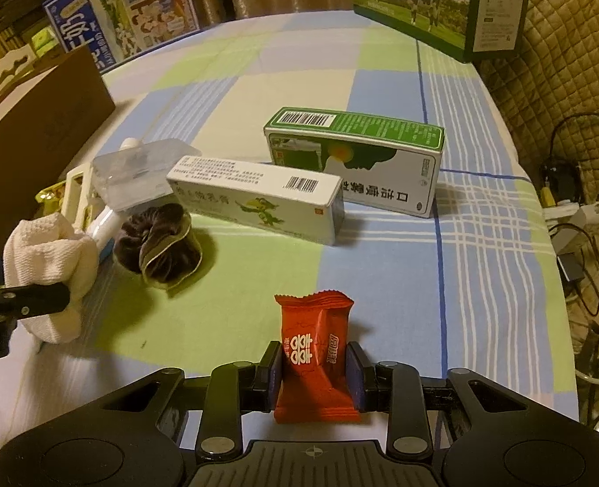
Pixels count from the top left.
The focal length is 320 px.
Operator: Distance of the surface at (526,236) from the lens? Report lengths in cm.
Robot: Roughly 18.9 cm
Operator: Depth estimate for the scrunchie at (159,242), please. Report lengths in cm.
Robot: Roughly 18.9 cm
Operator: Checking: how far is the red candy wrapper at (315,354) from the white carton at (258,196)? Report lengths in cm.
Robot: Roughly 11.0 cm
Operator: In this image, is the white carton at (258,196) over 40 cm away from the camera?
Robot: Nope
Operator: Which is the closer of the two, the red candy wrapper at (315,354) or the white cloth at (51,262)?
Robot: The red candy wrapper
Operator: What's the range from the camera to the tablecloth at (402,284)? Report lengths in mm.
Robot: Roughly 185 mm
